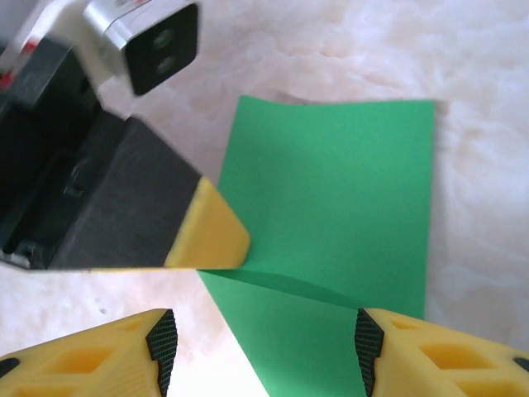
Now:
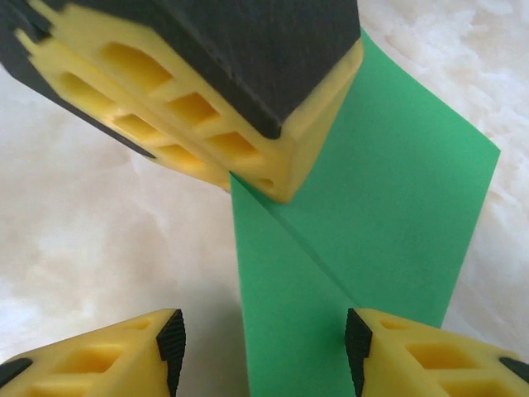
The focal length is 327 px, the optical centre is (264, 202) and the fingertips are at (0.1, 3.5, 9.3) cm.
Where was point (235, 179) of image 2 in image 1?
[200, 271]
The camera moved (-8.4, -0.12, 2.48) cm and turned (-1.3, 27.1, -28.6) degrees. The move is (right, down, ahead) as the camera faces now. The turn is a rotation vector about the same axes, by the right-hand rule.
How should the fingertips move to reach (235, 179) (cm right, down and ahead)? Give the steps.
Same point in image 1: (200, 271)
Lens distortion: small
Corrected for the turn = (200, 271) rotated by (1.3, -27.1, 28.6) degrees = (-19, 186)
Shift in x = -19 − 235 = -254 px
Pixels from centre = -19 − 264 = -283 px
Depth = (focal length × move right − pixels from centre × move ahead) ÷ shift = (327 × (-8.4) − (-283) × 2.48) ÷ (-254) = (-2746.8 − (-701.84)) ÷ (-254) = -2044.96 ÷ (-254) = 8.1 cm
Right of the camera = (x − centre x) × depth ÷ focal length = (235 − 264) × 8.1 ÷ 327 = -0.7 cm
Down from the camera = (y − centre y) × depth ÷ focal length = (179 − 202) × 8.1 ÷ 327 = -0.6 cm
From the fingertips = (right, down, depth) − fingertips = (-0.7, -0.6, 8.1) − (0.1, 3.5, 9.3) = (-0.8, -4.1, -1.2) cm
If I closed now, would that point be between the fingertips? no
